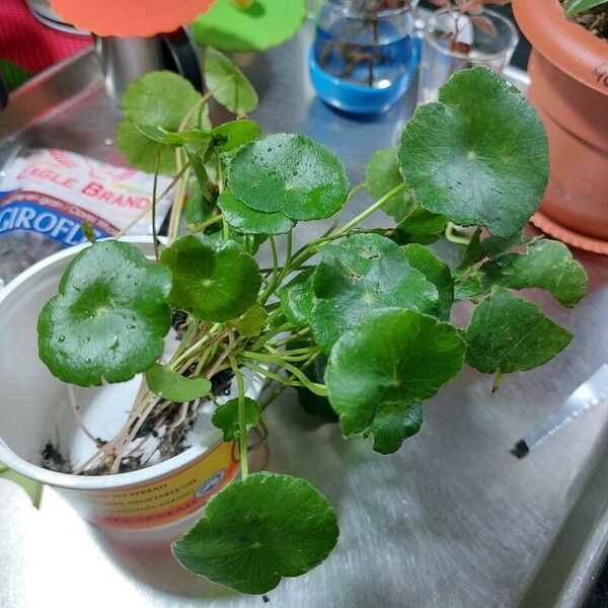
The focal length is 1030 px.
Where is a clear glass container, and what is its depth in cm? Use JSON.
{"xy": [462, 48], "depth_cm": 66.6}
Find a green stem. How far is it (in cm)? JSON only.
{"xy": [241, 418], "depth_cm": 41.6}
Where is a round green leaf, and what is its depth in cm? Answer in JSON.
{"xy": [476, 153], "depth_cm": 41.4}
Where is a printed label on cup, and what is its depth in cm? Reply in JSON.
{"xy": [163, 492], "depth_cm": 45.2}
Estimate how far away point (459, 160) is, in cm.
41.0
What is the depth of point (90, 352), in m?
0.37
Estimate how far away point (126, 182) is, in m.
0.65
